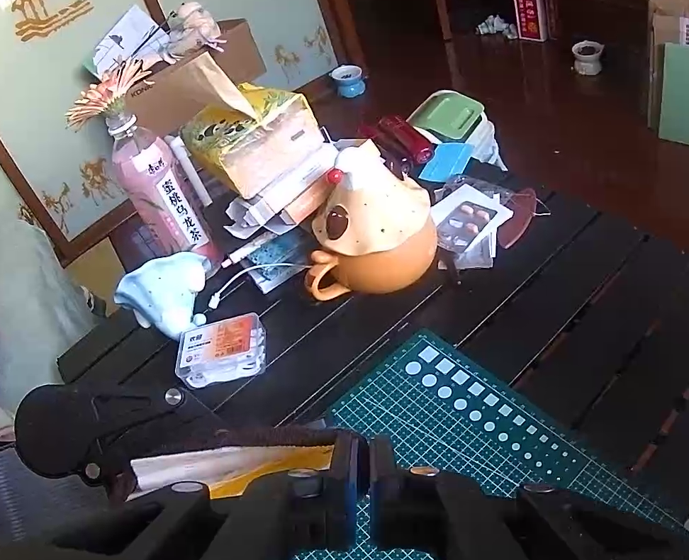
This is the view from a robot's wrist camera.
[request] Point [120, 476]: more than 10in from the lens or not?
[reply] No.
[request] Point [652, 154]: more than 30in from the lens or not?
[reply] Yes.
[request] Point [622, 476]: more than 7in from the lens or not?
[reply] Yes.
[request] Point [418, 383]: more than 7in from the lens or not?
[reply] Yes.
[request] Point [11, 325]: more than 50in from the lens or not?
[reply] No.
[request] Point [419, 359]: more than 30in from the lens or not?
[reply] No.
